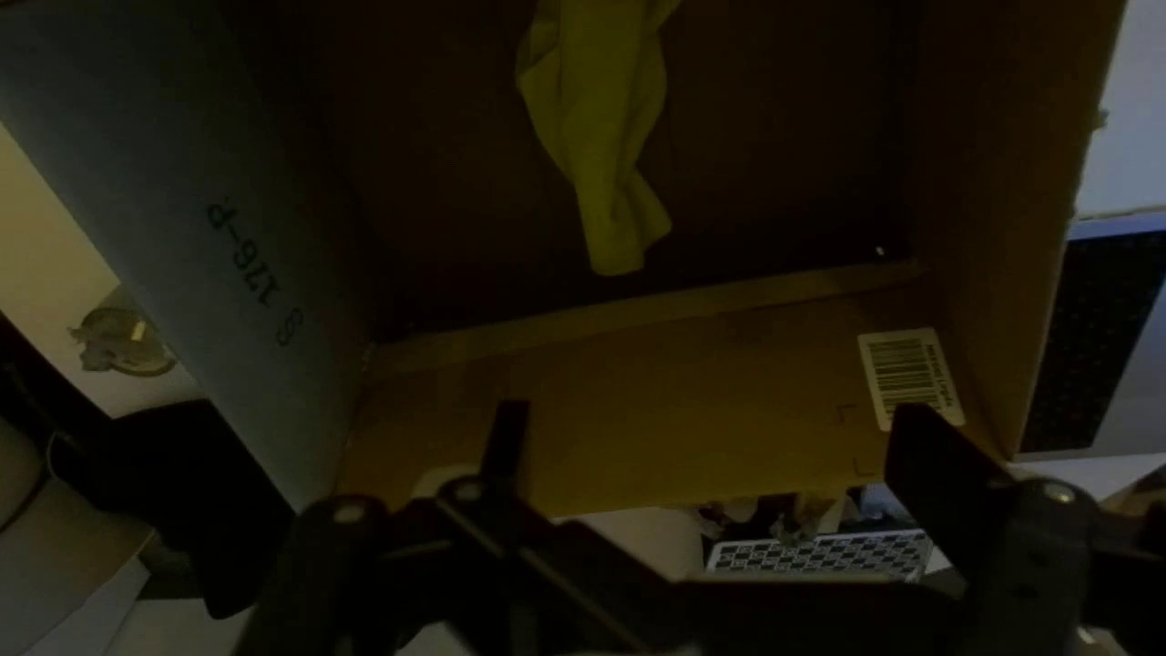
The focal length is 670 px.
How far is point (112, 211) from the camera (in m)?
0.33
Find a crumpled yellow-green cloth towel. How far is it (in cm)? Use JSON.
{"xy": [596, 117], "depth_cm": 47.7}
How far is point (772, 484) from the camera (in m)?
0.41
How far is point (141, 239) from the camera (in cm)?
34.8
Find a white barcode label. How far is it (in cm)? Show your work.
Pixel: (905, 369)
Edges: (869, 390), (949, 370)
Apparent size = sqrt((949 - 869)^2 + (390 - 370)^2) = 82 px
Actual size ≈ 5.2 cm
Distance from the camera = focal length * actual size / apparent size = 670 * 5.2 / 82 = 42.5 cm
